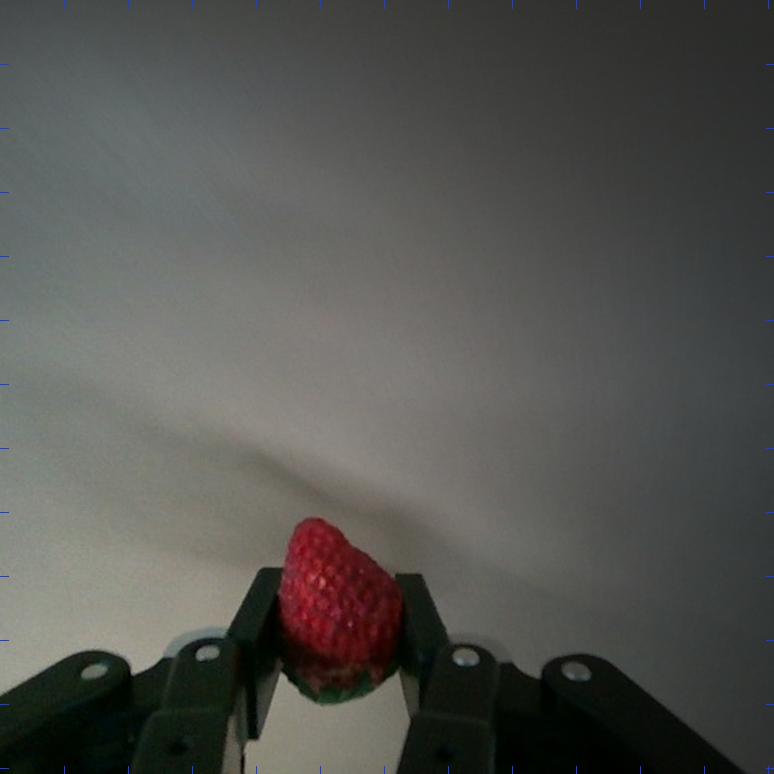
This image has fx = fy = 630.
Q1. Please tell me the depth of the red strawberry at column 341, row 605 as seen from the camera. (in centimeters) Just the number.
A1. 13.1

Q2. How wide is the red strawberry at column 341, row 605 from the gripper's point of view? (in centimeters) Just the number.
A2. 2.7

